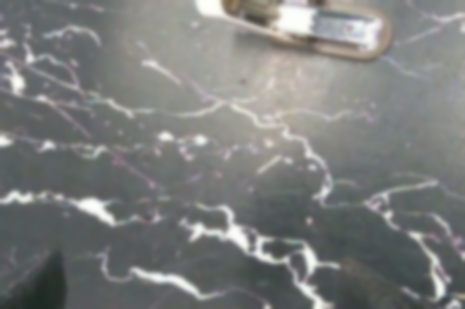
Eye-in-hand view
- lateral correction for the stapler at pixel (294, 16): Right.
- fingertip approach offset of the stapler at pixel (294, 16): 182 mm.
